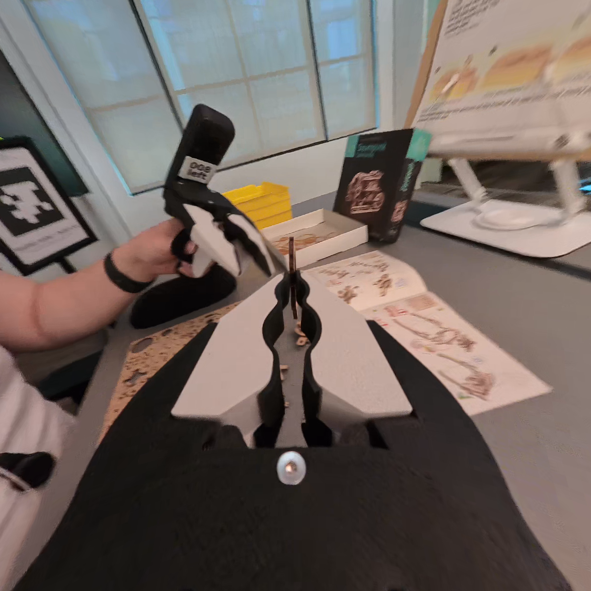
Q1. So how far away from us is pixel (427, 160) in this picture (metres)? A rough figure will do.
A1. 3.12 m

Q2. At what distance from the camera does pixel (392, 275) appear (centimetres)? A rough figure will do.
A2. 34 cm

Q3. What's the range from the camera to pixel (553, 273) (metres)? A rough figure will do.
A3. 0.30 m

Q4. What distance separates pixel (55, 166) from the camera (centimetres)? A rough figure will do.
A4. 110 cm

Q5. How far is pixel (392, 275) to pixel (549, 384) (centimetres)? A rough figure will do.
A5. 19 cm

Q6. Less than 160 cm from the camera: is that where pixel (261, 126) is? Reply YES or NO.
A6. NO

